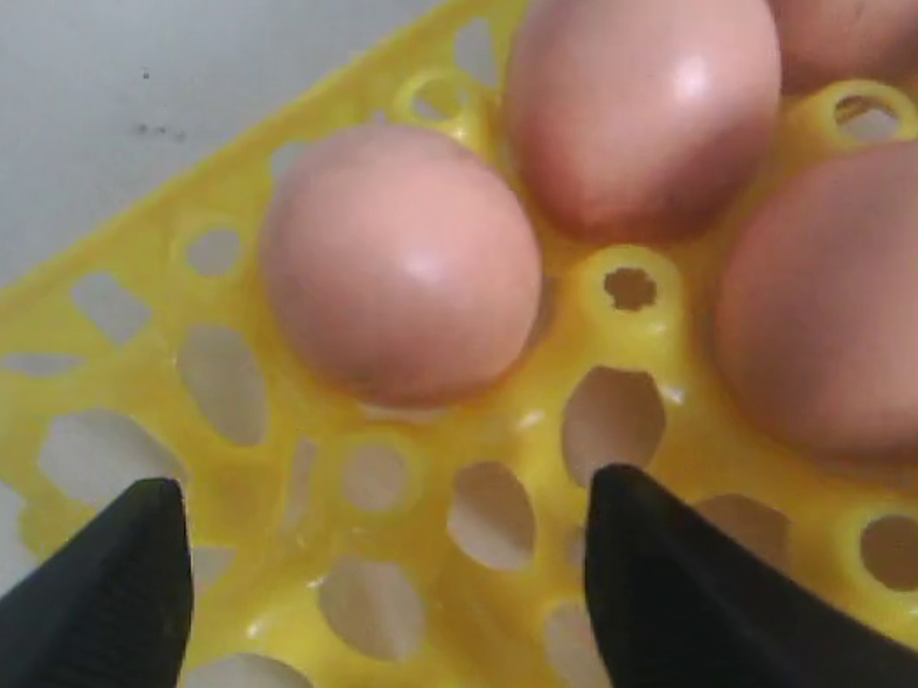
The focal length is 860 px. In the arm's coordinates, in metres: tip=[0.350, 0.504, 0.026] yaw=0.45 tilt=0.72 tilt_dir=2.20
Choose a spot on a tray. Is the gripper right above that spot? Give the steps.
Tray: at (342, 613)
Going straight down, the gripper lands at: (415, 558)
Error right in the image: about -0.014 m
Error up in the image: about -0.010 m
Image right, in the arm's axes = (cos(yaw), sin(yaw)) = (cos(0.45), sin(0.45)) = (0.900, 0.435)
Image up, in the arm's axes = (-sin(yaw), cos(yaw)) = (-0.435, 0.900)
Move = error right * image right + error up * image up = -0.014 * (0.900, 0.435) + (-0.010) * (-0.435, 0.900) = (-0.008, -0.015) m
Target = tip + move = (0.350, 0.504) + (-0.008, -0.015) = (0.342, 0.489) m
Distance to move = sqrt((-0.008)^2 + (-0.015)^2) = 0.017 m
Lined up (within 0.02 m)? 0.017 < 0.02, so yes
